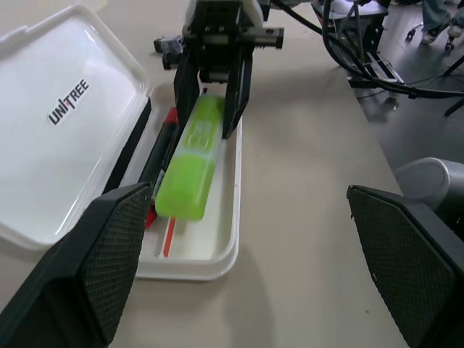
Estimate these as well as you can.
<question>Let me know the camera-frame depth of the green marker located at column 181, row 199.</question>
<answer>153 mm</answer>
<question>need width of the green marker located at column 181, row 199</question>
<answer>26 mm</answer>
